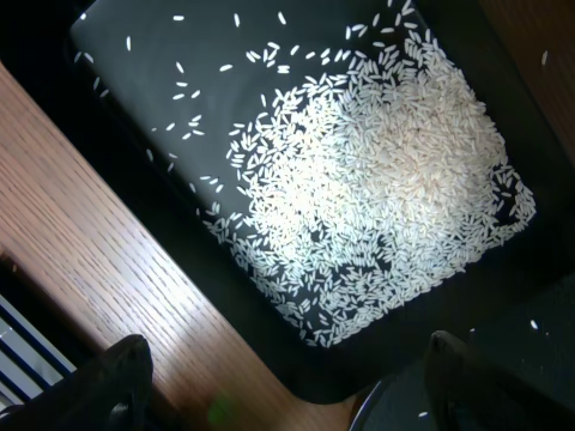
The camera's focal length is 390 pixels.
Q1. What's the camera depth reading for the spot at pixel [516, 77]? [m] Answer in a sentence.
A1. That's 0.191 meters.

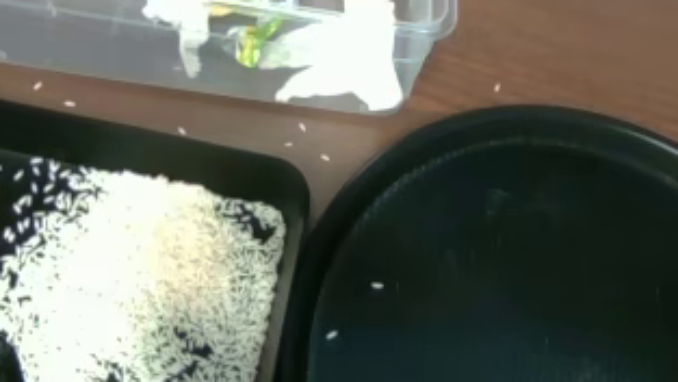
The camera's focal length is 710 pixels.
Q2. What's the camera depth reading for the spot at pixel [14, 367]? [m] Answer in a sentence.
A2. That's 0.098 meters.

